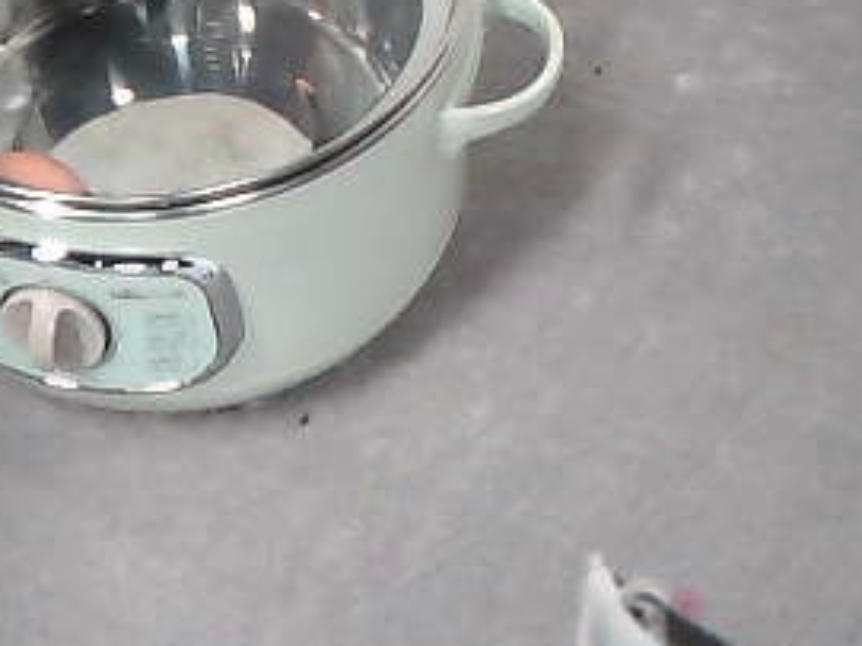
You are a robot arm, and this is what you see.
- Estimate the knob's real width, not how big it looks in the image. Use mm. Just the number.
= 36
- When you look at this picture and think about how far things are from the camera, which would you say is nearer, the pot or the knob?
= knob
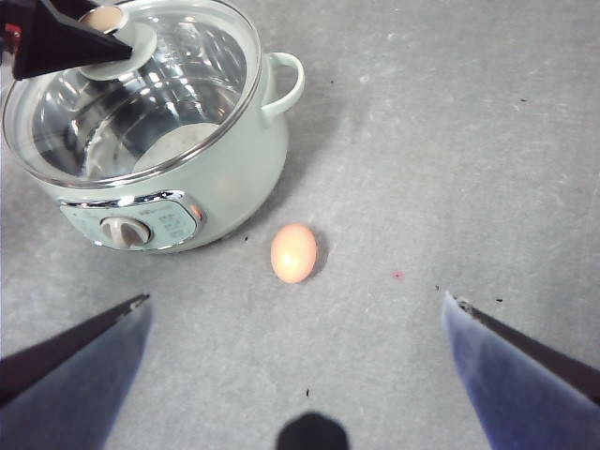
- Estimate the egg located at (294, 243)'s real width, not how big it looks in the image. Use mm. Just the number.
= 42
